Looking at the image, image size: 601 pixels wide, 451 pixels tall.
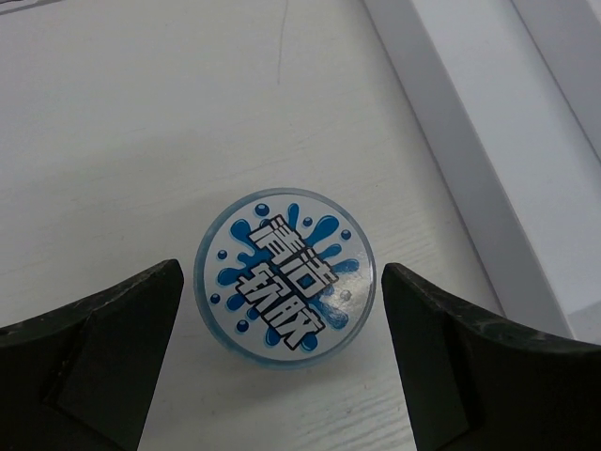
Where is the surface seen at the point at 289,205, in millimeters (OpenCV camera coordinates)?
(-1, -9, 134)

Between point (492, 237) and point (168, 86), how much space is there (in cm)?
20.0

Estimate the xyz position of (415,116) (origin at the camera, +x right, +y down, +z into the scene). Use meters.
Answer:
(0.074, -0.067, 0.221)

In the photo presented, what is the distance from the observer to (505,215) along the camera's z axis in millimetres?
173

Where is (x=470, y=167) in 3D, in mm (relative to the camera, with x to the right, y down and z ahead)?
(91, -31, 187)

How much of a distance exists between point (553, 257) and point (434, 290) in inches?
5.48

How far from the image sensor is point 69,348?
0.256ft

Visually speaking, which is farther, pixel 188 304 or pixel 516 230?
pixel 188 304

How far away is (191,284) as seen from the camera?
0.637ft

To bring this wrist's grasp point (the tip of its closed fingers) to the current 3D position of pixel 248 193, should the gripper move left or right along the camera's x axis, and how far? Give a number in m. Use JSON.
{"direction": "left", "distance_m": 0.020}

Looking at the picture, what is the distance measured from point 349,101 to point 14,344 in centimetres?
20.3

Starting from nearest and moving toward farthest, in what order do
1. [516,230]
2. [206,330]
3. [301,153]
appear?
[516,230] → [206,330] → [301,153]

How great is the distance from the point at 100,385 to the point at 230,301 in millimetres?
46

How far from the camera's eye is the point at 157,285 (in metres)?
0.126

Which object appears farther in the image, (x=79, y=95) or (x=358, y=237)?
(x=79, y=95)

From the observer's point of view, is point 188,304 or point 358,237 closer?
point 358,237

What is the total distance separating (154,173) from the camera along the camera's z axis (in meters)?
0.207

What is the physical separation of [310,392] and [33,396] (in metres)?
0.140

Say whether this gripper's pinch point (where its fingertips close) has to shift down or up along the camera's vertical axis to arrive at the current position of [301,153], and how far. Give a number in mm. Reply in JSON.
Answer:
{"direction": "up", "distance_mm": 60}

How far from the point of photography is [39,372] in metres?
0.069

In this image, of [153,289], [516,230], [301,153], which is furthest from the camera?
[301,153]

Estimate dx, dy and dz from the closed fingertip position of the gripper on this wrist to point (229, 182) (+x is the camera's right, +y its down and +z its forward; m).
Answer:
(-0.030, -0.043, 0.058)

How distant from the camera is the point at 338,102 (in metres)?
0.222

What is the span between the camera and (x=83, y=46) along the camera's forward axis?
223 millimetres

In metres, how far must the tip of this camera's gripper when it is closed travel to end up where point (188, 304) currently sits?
0.069

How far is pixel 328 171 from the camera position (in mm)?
211
